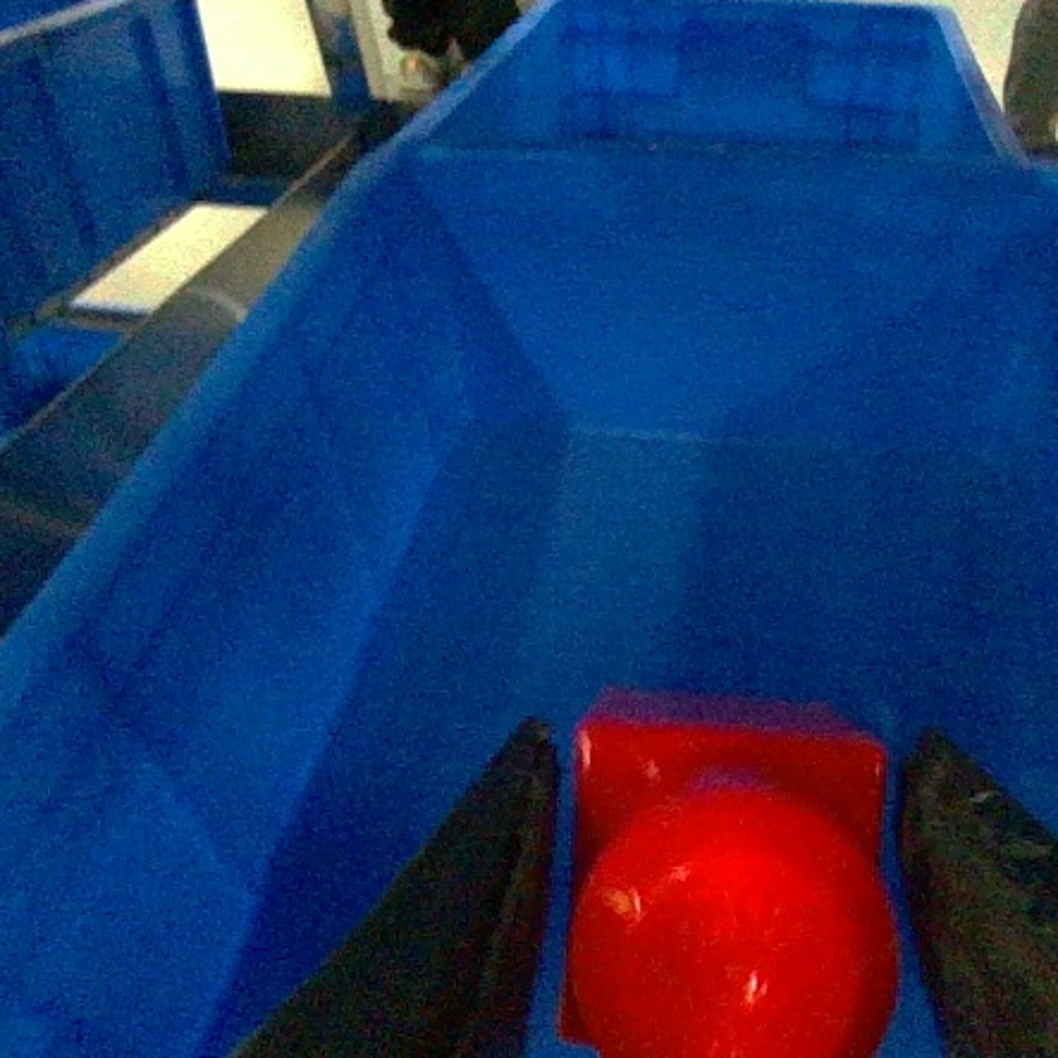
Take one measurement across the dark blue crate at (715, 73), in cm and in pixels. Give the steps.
Actual size ≈ 33.4 cm
Opposite edges: (475, 67), (981, 80)
Apparent size = sqrt((981 - 475)^2 + (80 - 67)^2) = 506 px
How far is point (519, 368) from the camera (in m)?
0.52
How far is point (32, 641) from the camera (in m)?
0.23
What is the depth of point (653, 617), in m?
0.45
